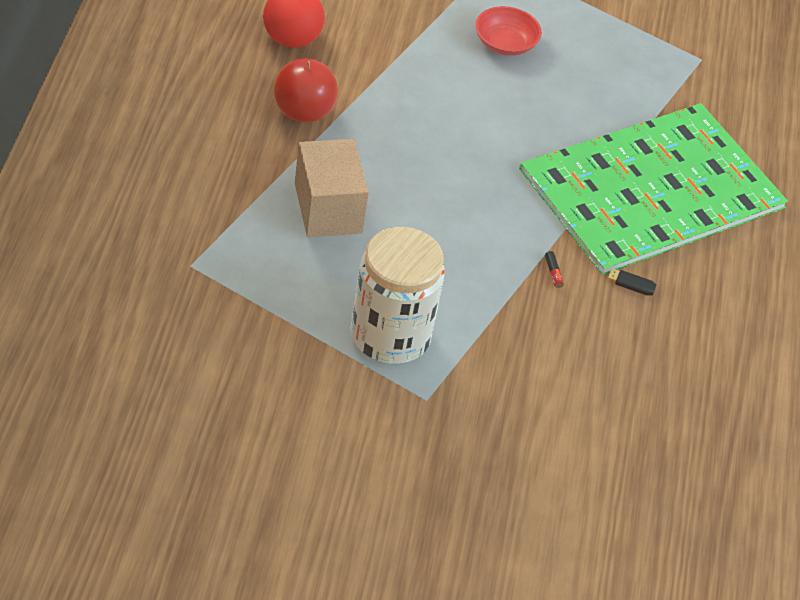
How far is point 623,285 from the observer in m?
1.953

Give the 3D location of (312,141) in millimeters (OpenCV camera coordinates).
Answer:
(-92, -167, 1953)

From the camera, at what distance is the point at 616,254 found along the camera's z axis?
197.3 centimetres

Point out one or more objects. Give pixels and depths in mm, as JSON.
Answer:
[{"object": "plug", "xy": [632, 282], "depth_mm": 1951}, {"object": "bowl", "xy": [508, 30], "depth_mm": 2198}]

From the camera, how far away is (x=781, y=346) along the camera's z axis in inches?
76.01

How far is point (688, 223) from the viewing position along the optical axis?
2016mm

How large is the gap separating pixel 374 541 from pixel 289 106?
1.782 feet

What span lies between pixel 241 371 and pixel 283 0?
492 millimetres

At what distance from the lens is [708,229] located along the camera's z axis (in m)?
2.013

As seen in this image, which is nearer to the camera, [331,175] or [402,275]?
[402,275]

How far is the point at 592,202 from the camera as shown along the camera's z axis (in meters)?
2.019

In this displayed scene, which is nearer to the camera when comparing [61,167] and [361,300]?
[361,300]

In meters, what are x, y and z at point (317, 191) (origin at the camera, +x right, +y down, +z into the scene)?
(-0.085, -0.112, 1.907)

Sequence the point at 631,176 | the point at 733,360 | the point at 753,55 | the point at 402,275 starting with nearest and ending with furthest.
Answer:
the point at 402,275 < the point at 733,360 < the point at 631,176 < the point at 753,55

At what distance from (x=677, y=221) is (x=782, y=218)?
12.8 centimetres

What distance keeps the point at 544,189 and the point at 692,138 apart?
0.202 meters

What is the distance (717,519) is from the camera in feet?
5.832

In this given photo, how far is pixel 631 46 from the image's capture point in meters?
2.211
